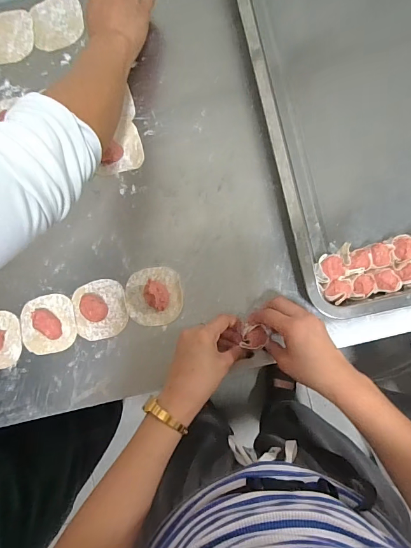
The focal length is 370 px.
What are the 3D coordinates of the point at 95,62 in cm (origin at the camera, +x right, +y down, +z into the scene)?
(-11.8, -22.3, 41.3)

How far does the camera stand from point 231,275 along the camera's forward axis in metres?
0.490

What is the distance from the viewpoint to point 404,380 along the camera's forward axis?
4.033ft

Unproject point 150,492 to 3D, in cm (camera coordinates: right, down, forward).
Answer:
(-5.3, 21.2, 33.2)

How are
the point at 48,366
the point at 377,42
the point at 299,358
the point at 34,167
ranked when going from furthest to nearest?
the point at 377,42, the point at 48,366, the point at 299,358, the point at 34,167

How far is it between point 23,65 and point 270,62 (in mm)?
356

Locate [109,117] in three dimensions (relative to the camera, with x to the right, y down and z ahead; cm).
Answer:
(-10.2, -16.2, 40.0)

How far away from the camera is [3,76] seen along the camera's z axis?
21.97 inches

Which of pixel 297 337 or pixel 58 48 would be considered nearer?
pixel 297 337

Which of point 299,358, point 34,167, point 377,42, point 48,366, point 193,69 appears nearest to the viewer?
point 34,167

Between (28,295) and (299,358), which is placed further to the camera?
(28,295)

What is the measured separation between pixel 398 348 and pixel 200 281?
1053 mm

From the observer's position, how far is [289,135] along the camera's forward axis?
520mm

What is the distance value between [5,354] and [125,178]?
29.4cm

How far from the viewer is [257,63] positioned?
0.491m

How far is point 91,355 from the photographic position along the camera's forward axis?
48.4 cm

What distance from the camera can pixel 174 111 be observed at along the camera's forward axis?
0.535 metres

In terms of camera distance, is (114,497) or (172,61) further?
(172,61)

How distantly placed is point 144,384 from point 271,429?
18.48 inches

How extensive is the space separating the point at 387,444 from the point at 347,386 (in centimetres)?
6.2

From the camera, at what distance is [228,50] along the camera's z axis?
1.790 ft

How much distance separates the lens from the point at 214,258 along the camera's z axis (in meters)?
0.496

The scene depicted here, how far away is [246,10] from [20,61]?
12.93 inches
